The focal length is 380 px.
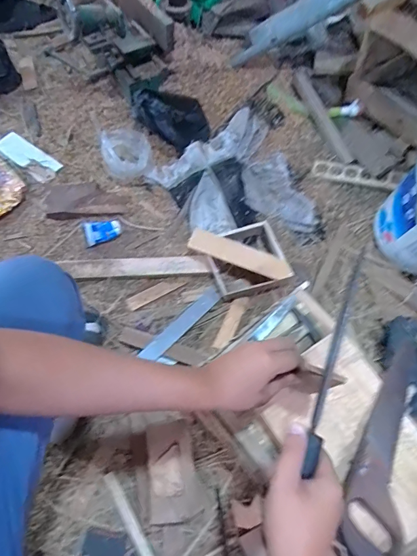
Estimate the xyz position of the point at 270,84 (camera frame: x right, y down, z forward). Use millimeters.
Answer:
(207, -645, 1263)

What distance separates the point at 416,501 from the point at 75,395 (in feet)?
1.666

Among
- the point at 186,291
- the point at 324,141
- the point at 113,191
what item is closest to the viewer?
the point at 186,291

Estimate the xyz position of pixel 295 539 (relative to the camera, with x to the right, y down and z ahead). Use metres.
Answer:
(0.080, 0.241, 0.348)

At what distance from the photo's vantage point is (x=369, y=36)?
1118 millimetres

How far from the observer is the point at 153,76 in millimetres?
1192

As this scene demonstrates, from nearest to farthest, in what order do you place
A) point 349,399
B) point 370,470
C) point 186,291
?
point 370,470
point 349,399
point 186,291

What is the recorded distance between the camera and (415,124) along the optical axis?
114.3cm

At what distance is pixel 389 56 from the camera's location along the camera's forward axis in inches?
45.10

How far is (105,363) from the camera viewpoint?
1.299 ft

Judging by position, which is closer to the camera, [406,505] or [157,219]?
[406,505]

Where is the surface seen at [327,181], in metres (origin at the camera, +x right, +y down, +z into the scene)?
(0.367, -0.298, 1.168)

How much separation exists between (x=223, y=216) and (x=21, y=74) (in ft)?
3.067

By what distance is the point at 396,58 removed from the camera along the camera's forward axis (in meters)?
1.145

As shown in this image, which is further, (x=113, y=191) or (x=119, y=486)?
(x=113, y=191)

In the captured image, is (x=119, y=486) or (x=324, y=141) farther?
(x=324, y=141)

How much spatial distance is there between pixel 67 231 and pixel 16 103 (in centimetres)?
56.0

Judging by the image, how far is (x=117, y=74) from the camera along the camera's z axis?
1.148 meters

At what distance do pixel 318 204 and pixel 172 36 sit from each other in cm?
65.9

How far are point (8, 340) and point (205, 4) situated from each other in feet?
4.746

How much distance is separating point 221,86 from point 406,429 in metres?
1.071

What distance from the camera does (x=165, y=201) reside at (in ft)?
3.509

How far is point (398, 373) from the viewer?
61.3cm
